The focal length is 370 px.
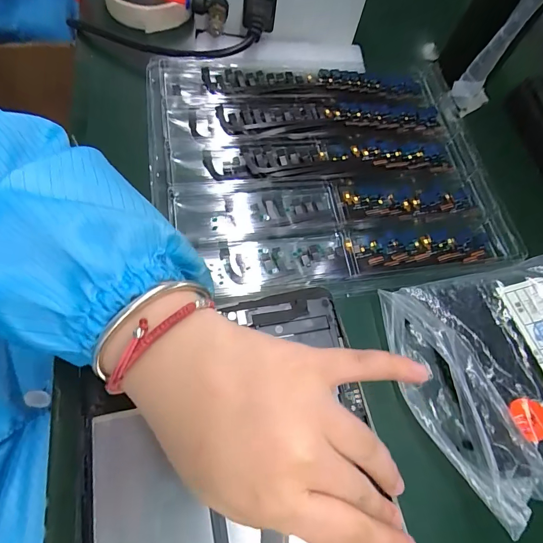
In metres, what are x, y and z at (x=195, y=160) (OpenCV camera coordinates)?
(-0.060, -0.088, 0.291)

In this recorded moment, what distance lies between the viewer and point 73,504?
0.198 metres

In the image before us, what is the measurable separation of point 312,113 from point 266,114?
1.49 inches

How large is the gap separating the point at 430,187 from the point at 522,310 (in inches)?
4.49

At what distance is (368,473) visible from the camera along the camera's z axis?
0.162 meters

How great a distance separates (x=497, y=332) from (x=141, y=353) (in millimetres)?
225

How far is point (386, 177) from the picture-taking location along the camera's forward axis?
29.3 cm

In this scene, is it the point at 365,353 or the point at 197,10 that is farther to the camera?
the point at 197,10

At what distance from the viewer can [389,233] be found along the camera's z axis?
0.904 feet

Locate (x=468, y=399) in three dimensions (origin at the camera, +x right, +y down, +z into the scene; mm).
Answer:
(108, 70, 199)

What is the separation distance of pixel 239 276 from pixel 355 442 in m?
0.131

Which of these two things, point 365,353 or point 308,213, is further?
point 308,213

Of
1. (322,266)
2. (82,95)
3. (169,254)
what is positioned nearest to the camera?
(169,254)

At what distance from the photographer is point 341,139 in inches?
11.73

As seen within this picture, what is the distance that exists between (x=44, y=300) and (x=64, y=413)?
0.098 metres

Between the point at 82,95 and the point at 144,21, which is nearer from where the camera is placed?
the point at 144,21

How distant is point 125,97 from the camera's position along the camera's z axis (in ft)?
1.201

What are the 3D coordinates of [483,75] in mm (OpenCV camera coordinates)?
(177, -163, 304)

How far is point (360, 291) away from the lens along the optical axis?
255 millimetres

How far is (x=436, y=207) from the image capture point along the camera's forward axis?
0.959 ft

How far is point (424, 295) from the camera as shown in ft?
0.822

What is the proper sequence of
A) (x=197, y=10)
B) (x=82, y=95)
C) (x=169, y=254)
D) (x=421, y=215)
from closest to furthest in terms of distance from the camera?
(x=169, y=254) → (x=421, y=215) → (x=197, y=10) → (x=82, y=95)

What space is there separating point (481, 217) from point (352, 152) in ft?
0.376
